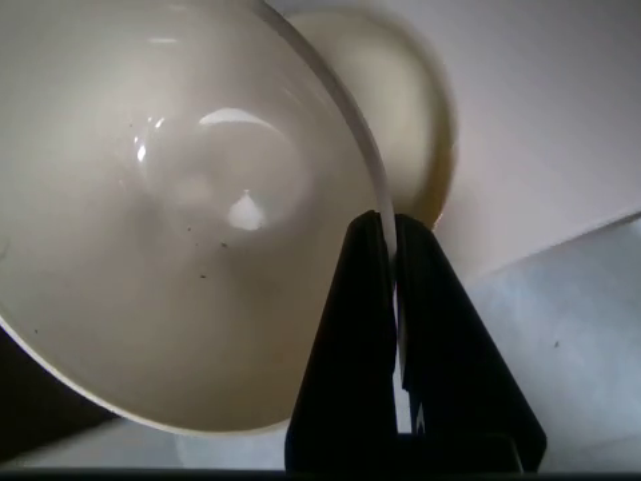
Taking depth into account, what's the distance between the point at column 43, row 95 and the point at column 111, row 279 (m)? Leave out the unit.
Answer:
0.068
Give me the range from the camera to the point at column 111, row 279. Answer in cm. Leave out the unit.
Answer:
17.4
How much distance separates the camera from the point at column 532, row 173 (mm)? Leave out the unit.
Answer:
175
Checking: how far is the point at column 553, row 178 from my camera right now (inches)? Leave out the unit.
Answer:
6.7
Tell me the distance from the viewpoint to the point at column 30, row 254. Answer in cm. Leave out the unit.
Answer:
16.1
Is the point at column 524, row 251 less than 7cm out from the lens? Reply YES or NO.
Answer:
NO
